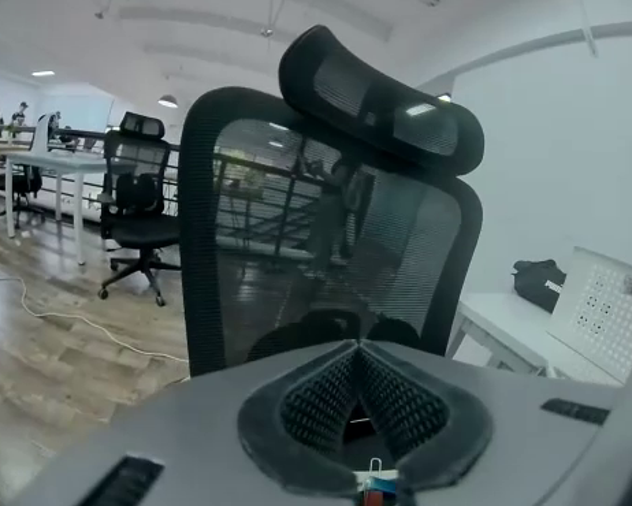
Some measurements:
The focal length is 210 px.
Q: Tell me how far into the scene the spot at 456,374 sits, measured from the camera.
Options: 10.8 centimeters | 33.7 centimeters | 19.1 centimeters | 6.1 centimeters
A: 6.1 centimeters
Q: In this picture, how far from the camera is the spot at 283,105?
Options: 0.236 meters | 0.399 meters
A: 0.236 meters
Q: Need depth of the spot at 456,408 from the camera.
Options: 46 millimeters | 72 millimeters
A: 46 millimeters
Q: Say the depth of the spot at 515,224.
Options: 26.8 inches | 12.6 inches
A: 26.8 inches
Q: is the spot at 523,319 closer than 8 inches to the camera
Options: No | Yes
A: No
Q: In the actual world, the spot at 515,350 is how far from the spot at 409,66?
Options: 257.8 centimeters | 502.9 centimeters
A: 257.8 centimeters
